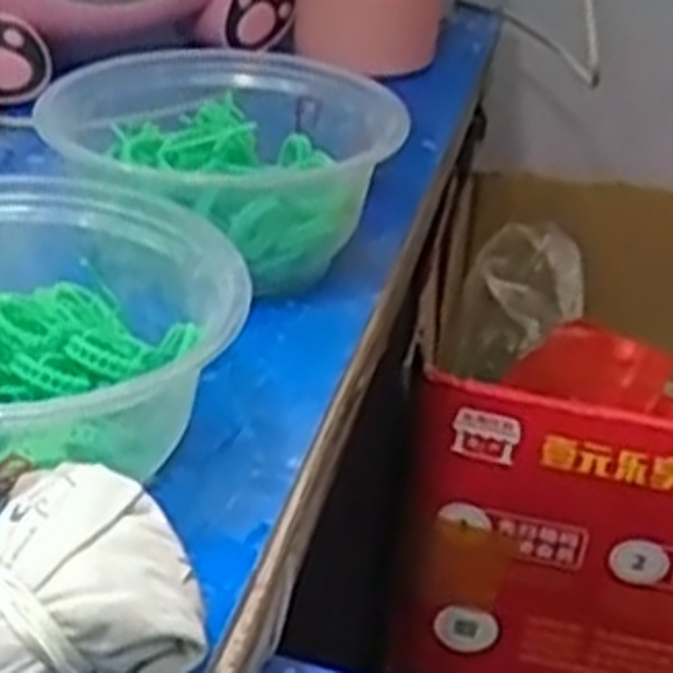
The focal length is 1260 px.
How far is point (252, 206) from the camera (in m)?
0.46
